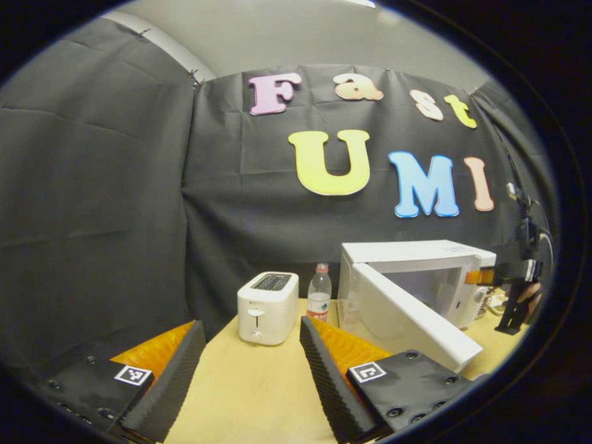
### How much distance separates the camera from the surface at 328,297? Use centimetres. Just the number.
55.9

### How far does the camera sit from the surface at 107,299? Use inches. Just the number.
15.3

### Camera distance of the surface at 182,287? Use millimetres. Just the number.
744

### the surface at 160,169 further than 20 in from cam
yes

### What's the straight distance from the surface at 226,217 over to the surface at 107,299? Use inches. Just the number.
23.5

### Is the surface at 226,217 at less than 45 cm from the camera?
no

